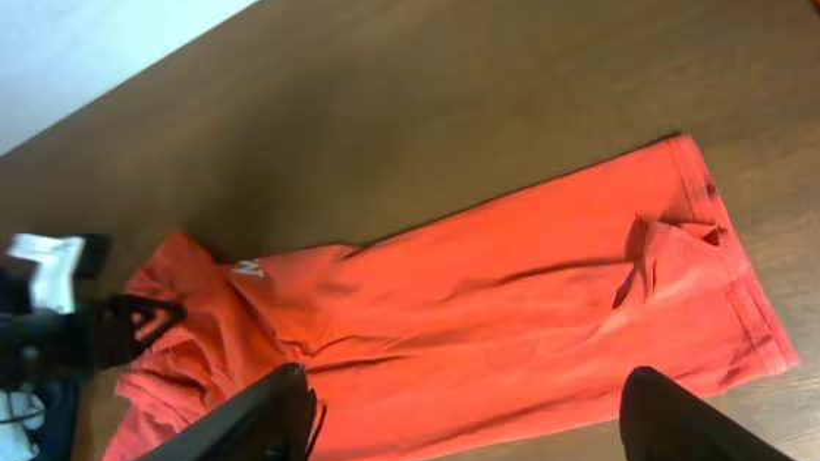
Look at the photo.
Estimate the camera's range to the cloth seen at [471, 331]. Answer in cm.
43.8 centimeters.

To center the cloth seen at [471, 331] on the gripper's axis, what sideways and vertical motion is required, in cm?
0.4 centimeters right / 20.8 centimeters down.

